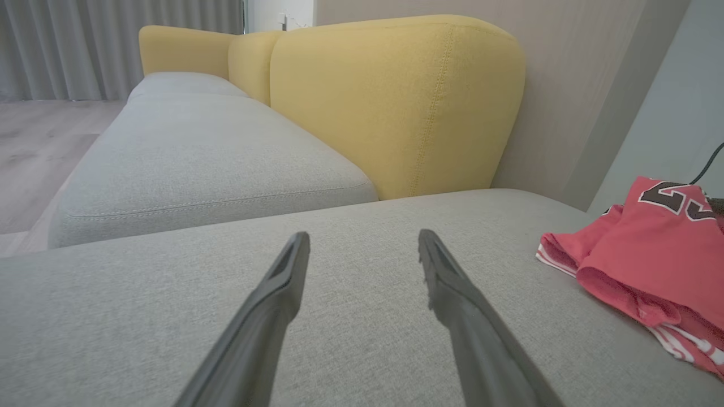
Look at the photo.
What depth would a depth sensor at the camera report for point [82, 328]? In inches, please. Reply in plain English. From the viewpoint of this photo, point [82, 328] is 6.8 in away.
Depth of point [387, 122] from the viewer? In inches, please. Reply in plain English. From the viewpoint of this photo, point [387, 122] is 24.6 in away.
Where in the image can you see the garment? [651, 259]
